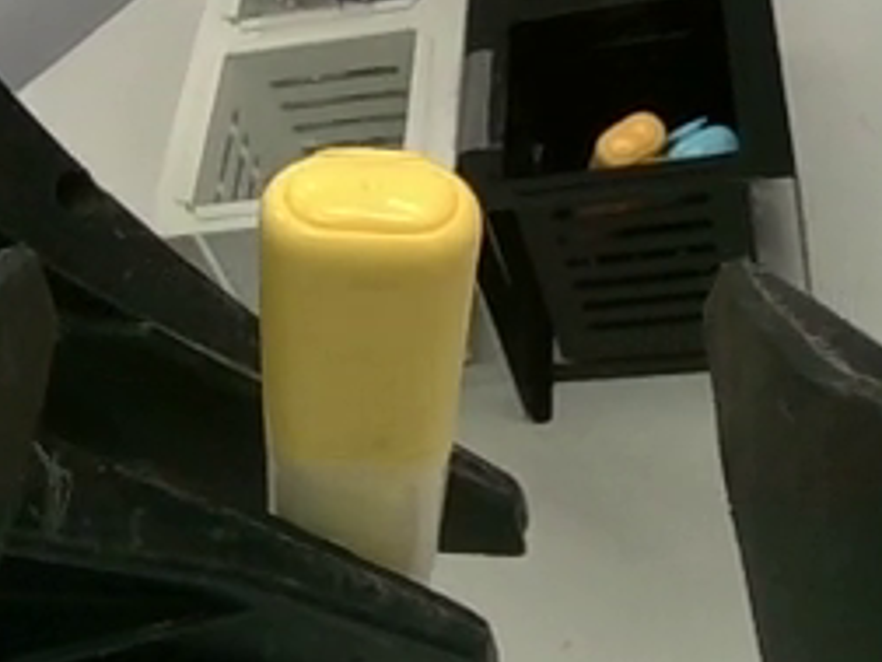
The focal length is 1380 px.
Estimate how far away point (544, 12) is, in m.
0.487
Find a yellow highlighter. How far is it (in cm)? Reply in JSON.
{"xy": [365, 229], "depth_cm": 14.1}
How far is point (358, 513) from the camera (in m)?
0.177
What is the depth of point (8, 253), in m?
0.149
